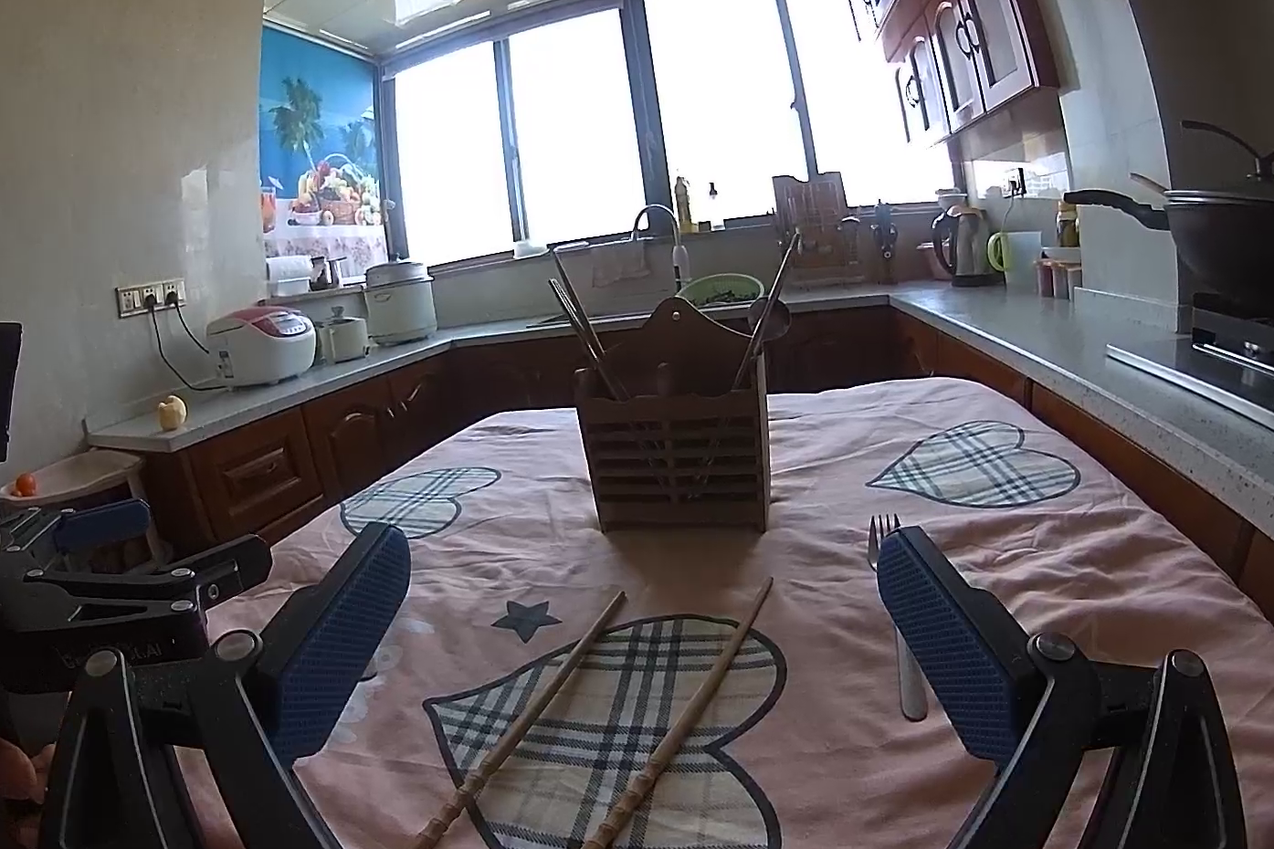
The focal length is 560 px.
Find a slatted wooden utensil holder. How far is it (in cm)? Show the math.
Pixel: (676, 455)
Endpoints: (673, 298), (673, 526)
Apparent span = 526 - 298 = 228 px
Real span ≈ 19.3 cm
Depth = focal length · real span / apparent span = 560 · 19.3 / 228 = 47.4 cm
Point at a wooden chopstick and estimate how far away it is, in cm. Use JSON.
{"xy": [544, 695], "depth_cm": 25.9}
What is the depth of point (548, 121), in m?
2.409
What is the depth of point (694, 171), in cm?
230.6
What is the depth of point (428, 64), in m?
2.440
